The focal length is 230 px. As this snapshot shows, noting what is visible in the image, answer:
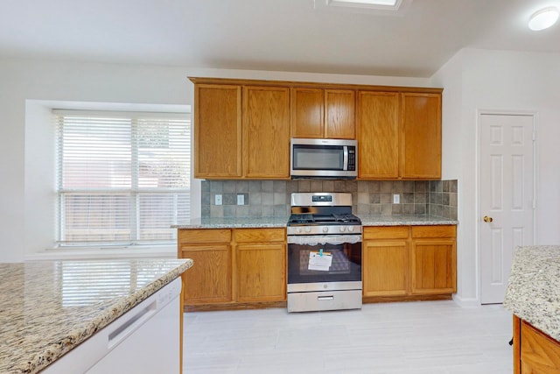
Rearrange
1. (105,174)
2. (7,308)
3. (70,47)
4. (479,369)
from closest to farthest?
(7,308) < (479,369) < (70,47) < (105,174)

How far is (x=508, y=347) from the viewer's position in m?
1.79

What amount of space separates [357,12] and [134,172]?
296cm

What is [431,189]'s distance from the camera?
294 centimetres

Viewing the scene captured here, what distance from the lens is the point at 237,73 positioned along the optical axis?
2801 mm

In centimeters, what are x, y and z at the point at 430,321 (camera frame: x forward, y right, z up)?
(216, 140, -124)

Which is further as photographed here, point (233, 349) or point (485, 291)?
point (485, 291)

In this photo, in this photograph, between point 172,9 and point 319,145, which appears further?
point 319,145

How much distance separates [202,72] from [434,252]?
330 centimetres

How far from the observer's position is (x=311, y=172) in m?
2.55

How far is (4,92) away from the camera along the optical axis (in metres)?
2.56

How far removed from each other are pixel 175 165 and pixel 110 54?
52.9 inches

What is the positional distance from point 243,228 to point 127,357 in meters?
1.60

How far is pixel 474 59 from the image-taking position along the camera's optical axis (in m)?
2.47

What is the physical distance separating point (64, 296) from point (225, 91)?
2.23 m

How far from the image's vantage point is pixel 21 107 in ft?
8.50

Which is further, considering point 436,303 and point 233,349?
point 436,303

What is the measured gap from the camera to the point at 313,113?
2.60m

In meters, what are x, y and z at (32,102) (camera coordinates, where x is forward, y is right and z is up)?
(2.63, -2.78, 0.95)

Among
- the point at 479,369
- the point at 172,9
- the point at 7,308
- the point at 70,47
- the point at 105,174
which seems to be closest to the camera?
the point at 7,308

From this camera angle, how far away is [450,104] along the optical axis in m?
2.61

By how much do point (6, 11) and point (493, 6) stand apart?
13.1 feet

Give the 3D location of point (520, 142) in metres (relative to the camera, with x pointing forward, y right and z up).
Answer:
(2.48, 2.54, 0.47)
